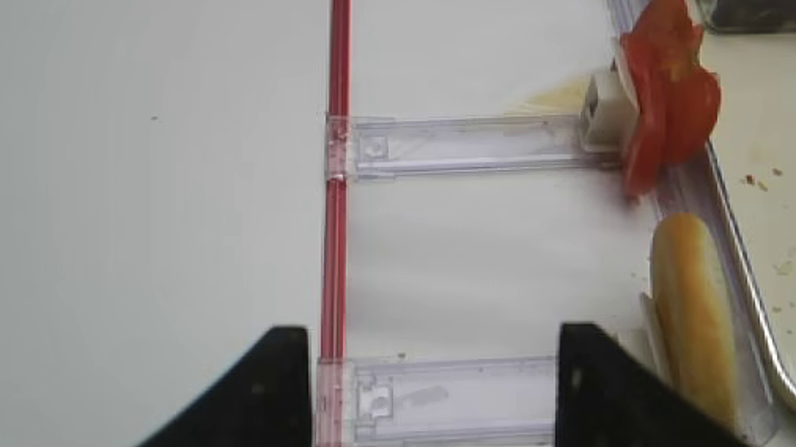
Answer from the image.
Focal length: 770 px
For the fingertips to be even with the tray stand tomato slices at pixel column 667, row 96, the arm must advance 0.252 m.
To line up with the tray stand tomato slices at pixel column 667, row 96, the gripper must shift right.
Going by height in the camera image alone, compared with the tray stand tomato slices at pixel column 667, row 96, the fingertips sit lower.
